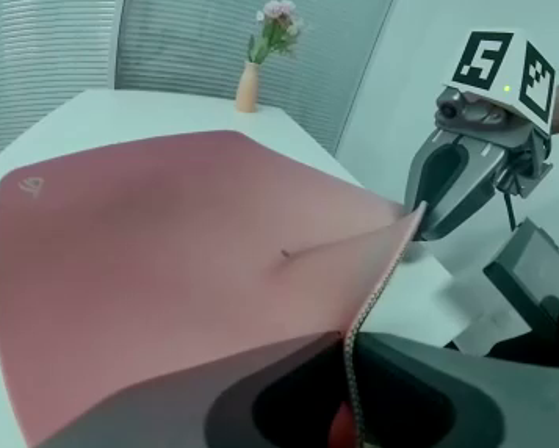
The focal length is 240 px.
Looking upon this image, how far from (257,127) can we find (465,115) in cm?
46.1

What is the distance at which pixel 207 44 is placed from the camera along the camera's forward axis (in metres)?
0.782

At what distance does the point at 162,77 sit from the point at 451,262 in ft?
4.369

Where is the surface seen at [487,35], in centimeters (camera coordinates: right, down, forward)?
(15.1, -15.0, 10.3)

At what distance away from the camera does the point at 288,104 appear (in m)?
1.022

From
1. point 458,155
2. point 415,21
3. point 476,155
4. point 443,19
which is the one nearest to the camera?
point 476,155

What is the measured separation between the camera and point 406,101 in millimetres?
901

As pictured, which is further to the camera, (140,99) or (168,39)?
(168,39)

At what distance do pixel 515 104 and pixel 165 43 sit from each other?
3.464 ft

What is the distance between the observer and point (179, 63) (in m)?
0.803

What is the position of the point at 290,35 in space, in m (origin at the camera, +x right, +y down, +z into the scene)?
(0.004, -0.461, 0.487)

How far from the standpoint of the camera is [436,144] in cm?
18.1

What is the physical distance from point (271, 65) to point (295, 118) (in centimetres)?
27.1

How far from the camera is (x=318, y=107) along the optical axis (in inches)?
41.83

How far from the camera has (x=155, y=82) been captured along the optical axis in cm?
82.5

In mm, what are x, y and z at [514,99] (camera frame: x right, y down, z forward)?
(151, -85, 95)

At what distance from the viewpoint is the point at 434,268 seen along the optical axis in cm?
25.7

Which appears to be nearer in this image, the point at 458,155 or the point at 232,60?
the point at 458,155

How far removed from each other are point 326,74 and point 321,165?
2.584 ft

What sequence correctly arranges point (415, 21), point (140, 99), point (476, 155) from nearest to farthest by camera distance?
point (476, 155) → point (140, 99) → point (415, 21)

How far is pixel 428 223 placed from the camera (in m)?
0.173

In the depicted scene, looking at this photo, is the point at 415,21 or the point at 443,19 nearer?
the point at 443,19

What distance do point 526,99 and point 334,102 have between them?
3.613ft
